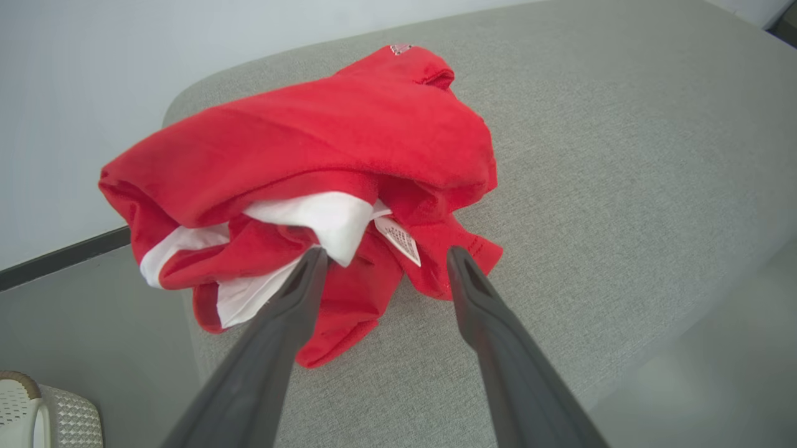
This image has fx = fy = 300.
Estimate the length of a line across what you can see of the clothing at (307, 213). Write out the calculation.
Actual span ≈ 17.0 cm
Edge pixels: (161, 287), (485, 124)
Span in pixels = √((485 − 161)² + (287 − 124)²) = 363 px
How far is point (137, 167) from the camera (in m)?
0.130
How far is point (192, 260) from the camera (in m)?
0.141
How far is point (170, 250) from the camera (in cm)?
14.1
